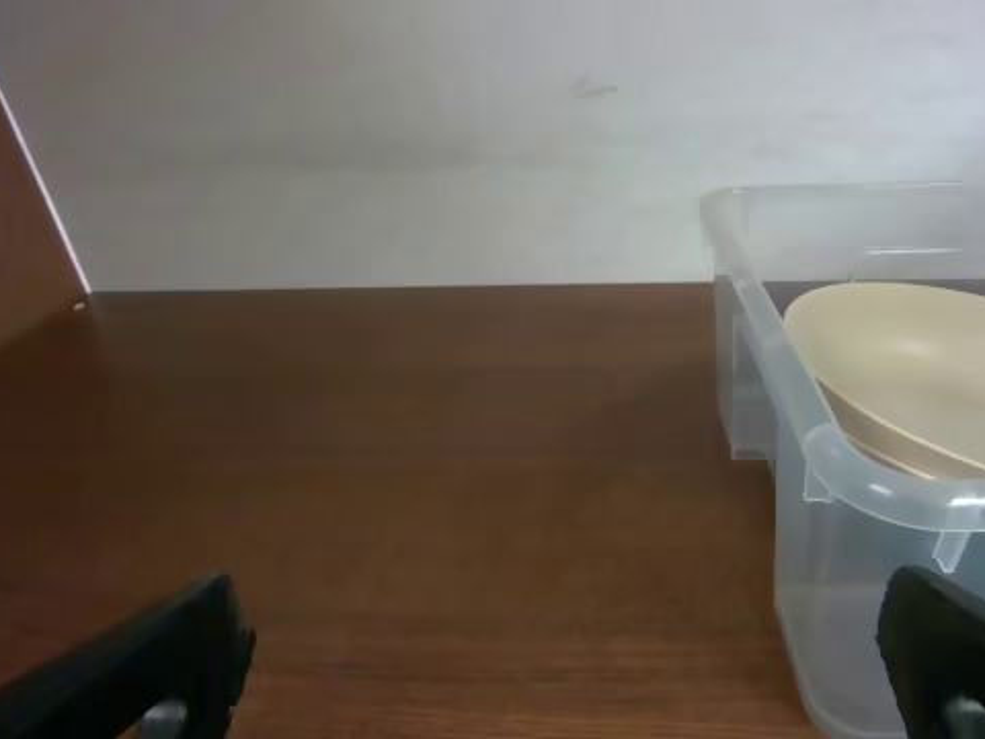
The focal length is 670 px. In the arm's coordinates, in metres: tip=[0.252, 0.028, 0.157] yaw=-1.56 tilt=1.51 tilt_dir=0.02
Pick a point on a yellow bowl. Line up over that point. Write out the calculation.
Yellow bowl: pixel (975, 389)
Where the gripper would land: below the picture
Gap right in the picture ≈ 0.228 m
Gap up in the picture ≈ 0.262 m
Picture right, in the arm's axes = (cos(yaw), sin(yaw)) = (cos(-1.56), sin(-1.56)) = (0.011, -1.000)
Picture up, in the arm's axes = (-sin(yaw), cos(yaw)) = (1.000, 0.011)
Move = gap right × picture right + gap up × picture up = 0.228 × (0.011, -1.000) + 0.262 × (1.000, 0.011) = (0.265, -0.225) m
Goal = tip + move = (0.252, 0.028) + (0.265, -0.225) = (0.517, -0.197) m
Distance to move = √(0.265² + (-0.225)²) = 0.348 m
Lined up already (within 0.02 m)? 0.348 ≥ 0.02, so no
